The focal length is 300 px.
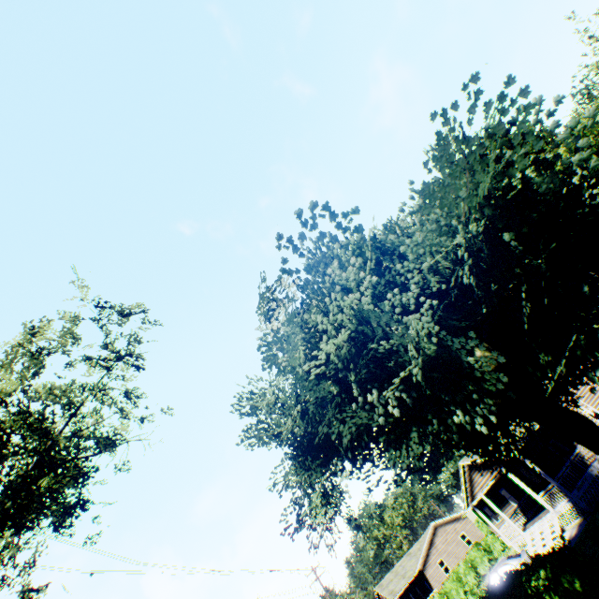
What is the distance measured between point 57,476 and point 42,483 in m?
3.50

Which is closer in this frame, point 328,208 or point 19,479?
point 328,208

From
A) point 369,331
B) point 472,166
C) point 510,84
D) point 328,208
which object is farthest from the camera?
point 328,208

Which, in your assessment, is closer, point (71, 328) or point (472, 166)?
point (472, 166)

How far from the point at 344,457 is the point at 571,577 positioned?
7.20m

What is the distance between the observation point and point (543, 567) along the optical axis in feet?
30.2

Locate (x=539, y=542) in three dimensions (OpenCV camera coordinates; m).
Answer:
(16.82, 17.02, 20.98)

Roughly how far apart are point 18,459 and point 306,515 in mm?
11395

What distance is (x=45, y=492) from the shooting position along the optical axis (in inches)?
562

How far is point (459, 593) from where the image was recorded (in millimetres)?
30281

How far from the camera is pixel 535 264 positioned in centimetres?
630

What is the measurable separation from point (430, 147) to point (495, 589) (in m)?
54.7

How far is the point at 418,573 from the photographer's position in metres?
41.1

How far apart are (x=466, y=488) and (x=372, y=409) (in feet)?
86.9

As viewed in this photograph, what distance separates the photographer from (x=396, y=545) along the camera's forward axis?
7338 cm

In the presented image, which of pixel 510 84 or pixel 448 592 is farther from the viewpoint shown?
pixel 448 592

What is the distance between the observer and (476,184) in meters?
5.60

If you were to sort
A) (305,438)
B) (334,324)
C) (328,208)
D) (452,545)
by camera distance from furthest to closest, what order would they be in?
(452,545), (305,438), (328,208), (334,324)

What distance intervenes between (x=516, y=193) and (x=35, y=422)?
57.8 ft

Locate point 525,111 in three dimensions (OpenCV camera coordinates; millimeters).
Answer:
(3558, -2954, 4715)

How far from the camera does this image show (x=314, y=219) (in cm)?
974

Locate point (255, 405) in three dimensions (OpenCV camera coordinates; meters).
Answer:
(-1.82, 4.44, 12.52)

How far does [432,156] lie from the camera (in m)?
5.89
